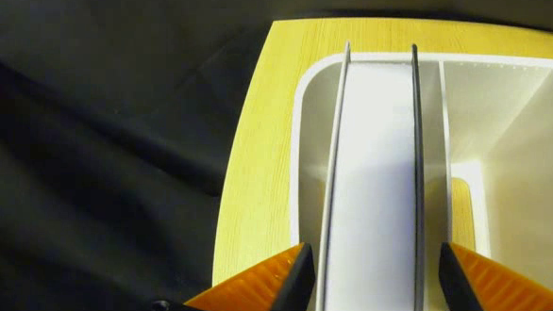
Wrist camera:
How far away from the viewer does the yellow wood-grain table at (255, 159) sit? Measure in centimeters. 37cm from the camera.
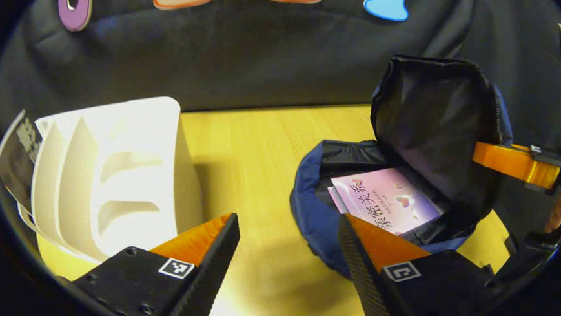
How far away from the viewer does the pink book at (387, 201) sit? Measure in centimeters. 31cm from the camera.
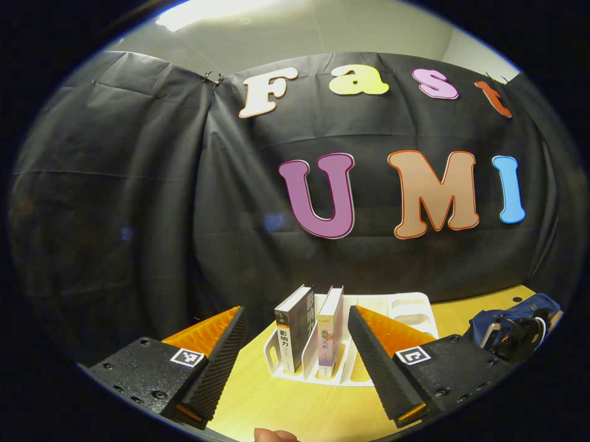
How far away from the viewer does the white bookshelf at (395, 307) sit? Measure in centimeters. 39cm from the camera.
